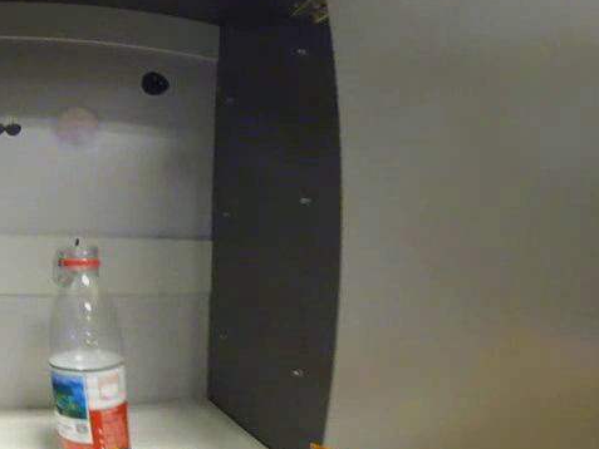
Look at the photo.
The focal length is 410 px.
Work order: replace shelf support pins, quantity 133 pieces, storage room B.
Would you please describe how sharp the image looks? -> Rather soft and slightly blurry.
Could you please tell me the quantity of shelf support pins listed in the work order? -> 133 pieces
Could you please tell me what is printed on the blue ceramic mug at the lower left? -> It's a clear bottle, not a mug.
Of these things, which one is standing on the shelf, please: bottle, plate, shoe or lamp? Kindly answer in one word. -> Bottle
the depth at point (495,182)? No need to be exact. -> Approximately 183 millimeters
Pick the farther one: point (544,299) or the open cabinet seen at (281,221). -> The open cabinet seen at (281,221)
